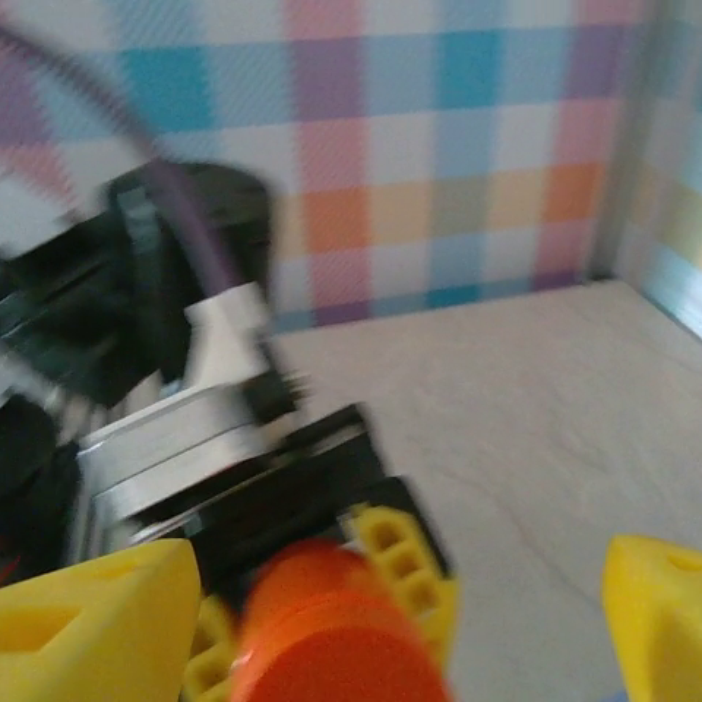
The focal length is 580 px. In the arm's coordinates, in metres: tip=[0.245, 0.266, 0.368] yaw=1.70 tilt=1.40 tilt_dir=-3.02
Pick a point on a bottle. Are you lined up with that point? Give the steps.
Bottle: pixel (337, 629)
Going straight down, the gripper lands at: (393, 675)
Offset right in the image ≈ -0.011 m
Offset up in the image ≈ 0.007 m
Image right, in the arm's axes = (cos(yaw), sin(yaw)) = (cos(1.70), sin(1.70)) = (-0.129, 0.992)
Image up, in the arm's axes = (-sin(yaw), cos(yaw)) = (-0.992, -0.129)
Move = offset right * image right + offset up * image up = -0.011 * (-0.129, 0.992) + 0.007 * (-0.992, -0.129) = (-0.006, -0.012) m
Goal = tip + move = (0.245, 0.266) + (-0.006, -0.012) = (0.239, 0.254) m
Distance to move = sqrt((-0.006)^2 + (-0.012)^2) = 0.013 m
Lined up (within 0.02 m)? 0.013 < 0.02, so yes
